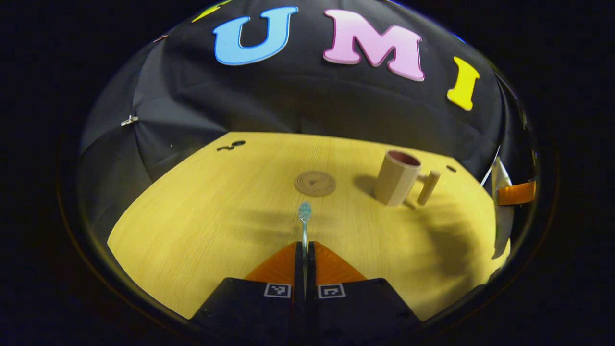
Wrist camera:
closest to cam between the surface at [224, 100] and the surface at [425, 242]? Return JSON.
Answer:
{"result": "surface at [425, 242]"}
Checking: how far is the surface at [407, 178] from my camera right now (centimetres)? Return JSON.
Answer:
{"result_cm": 22.8}
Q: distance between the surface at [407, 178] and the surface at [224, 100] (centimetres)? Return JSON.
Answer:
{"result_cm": 66.0}
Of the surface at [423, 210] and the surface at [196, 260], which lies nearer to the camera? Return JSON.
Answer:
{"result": "surface at [196, 260]"}
